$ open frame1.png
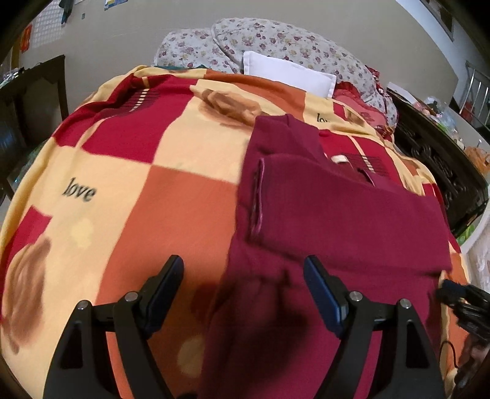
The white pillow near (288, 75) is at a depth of 59 cm.
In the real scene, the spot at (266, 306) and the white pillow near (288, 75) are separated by 76 cm, point to point.
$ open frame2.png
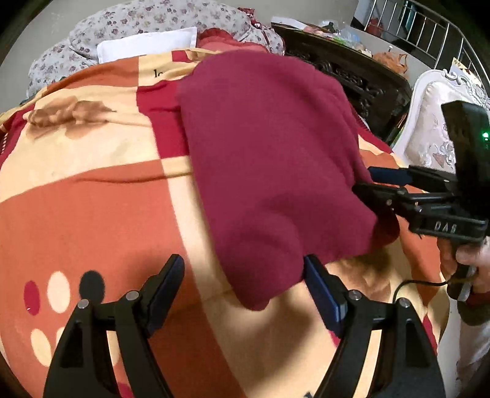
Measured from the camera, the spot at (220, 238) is 12 cm away.
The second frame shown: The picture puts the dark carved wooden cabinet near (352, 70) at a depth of 68 cm.
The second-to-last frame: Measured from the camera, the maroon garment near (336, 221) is 17 cm away.
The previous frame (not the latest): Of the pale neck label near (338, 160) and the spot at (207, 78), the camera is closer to the pale neck label near (338, 160).
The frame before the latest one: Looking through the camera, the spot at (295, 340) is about 12 cm away.
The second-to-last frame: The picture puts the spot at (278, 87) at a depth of 38 cm.
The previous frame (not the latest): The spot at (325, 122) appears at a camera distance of 39 cm.
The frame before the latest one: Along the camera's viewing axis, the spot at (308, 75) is 60 cm out.
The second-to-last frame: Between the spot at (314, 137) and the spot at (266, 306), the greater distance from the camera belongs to the spot at (314, 137).
